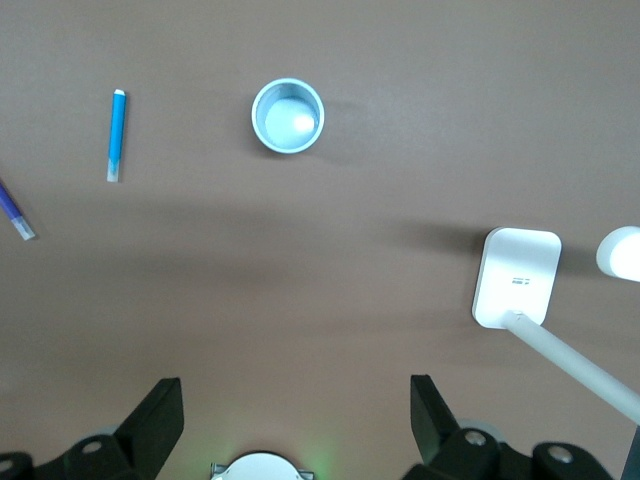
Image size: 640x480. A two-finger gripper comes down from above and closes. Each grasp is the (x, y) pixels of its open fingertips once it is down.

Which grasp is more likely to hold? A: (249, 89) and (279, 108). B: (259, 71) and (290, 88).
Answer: A

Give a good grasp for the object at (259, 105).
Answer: [[306, 107], [324, 94]]

